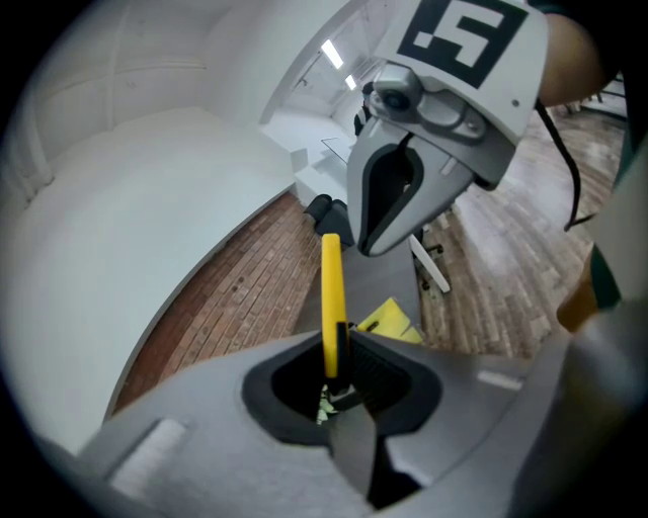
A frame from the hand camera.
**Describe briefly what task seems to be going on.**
Handling a yellow stick with grippers

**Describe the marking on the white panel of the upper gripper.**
A black-and-white square fiducial-style marker

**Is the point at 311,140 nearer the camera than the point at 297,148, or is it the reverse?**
The point at 297,148.

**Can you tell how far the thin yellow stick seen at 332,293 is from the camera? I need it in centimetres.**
11.1 cm.

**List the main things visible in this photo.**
Two grippers, a yellow stick, brickwork, wood-look floor, white walls, ceiling lights

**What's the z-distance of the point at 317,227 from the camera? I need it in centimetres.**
124.4 cm.

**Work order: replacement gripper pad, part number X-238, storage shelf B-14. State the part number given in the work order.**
The part number is X-238.

